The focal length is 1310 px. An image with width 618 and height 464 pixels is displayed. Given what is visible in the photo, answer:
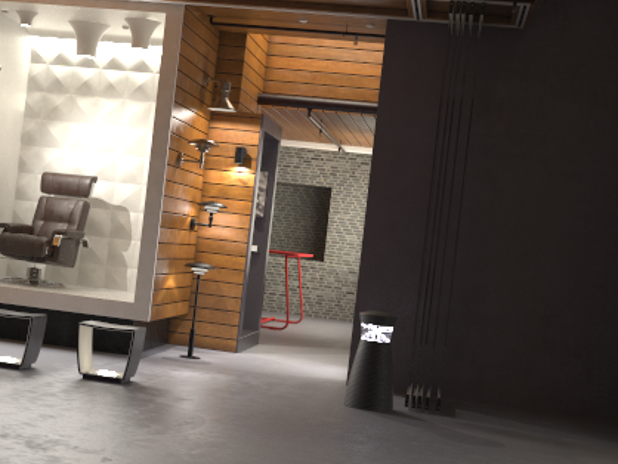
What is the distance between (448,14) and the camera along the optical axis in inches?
415

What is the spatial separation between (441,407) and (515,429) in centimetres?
91

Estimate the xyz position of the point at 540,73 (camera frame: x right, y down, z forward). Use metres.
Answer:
(1.83, -1.27, 10.76)

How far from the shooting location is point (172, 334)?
41.5 ft

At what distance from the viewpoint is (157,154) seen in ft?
35.9

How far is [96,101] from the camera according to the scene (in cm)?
1272

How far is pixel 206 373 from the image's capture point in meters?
10.5

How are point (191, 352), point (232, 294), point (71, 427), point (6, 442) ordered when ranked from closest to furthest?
1. point (6, 442)
2. point (71, 427)
3. point (191, 352)
4. point (232, 294)

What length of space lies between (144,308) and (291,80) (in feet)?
13.1

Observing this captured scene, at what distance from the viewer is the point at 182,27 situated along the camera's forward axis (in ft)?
36.0

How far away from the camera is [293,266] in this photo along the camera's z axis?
2041 centimetres

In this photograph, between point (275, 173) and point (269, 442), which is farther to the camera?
point (275, 173)

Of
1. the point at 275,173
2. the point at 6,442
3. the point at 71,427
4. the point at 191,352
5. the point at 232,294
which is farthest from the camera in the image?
the point at 275,173

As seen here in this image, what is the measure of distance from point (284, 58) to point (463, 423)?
19.1 feet

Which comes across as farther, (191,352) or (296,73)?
(296,73)

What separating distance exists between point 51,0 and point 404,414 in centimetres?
466

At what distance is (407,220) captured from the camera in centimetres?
1085

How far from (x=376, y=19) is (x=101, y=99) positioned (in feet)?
9.98

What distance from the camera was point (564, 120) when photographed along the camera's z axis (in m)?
10.7

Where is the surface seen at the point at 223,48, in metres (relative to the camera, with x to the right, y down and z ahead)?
(-0.82, -1.78, 12.65)

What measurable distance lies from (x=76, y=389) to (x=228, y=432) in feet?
4.84

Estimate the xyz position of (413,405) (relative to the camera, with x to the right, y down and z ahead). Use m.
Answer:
(0.74, 1.26, 9.63)
